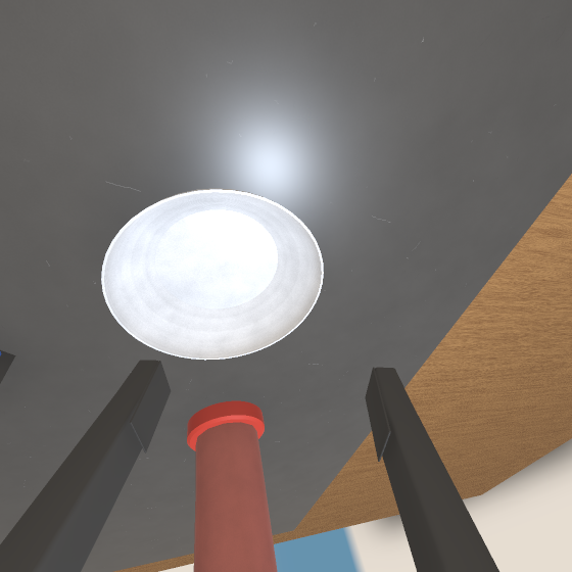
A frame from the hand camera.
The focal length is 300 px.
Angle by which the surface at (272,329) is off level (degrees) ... 58
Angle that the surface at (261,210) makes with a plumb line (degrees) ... 44
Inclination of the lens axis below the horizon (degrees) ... 48
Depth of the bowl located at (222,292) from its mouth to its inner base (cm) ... 3
